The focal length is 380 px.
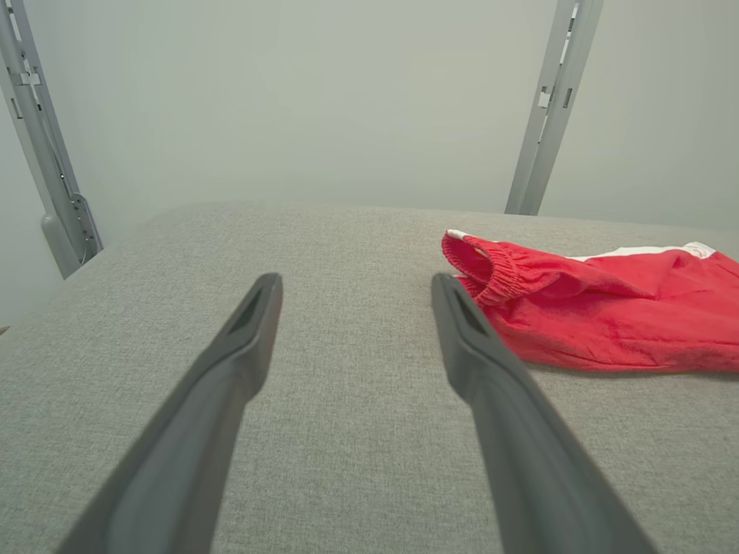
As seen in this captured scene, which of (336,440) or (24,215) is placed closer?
(336,440)

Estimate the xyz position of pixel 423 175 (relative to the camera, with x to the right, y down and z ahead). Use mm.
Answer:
(110, -212, 786)

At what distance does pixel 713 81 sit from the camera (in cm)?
68.7

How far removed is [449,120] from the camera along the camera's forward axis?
728 millimetres

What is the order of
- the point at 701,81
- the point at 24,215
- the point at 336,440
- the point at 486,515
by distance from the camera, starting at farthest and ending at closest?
the point at 701,81, the point at 24,215, the point at 336,440, the point at 486,515

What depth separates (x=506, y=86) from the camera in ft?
2.289

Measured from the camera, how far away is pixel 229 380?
7.1 centimetres

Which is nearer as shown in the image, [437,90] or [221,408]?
[221,408]

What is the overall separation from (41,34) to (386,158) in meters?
0.698

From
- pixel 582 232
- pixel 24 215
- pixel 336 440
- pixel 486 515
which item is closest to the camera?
pixel 486 515

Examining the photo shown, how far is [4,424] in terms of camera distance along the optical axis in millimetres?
211

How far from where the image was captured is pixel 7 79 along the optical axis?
553 mm

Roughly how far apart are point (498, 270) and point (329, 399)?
13.5 cm

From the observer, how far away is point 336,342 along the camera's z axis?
27.9 centimetres

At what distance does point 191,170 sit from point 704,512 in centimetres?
87.7

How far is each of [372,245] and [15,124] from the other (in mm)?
688

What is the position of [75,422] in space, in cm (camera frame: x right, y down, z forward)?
(-18.2, 9.1, 21.6)

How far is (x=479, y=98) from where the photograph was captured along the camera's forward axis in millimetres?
708

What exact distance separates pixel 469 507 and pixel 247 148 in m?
0.738

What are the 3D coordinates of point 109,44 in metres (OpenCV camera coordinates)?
(-0.485, -0.437, 0.636)

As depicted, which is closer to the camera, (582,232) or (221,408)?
(221,408)

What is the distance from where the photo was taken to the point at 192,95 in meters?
0.693

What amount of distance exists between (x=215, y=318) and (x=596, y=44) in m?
0.774
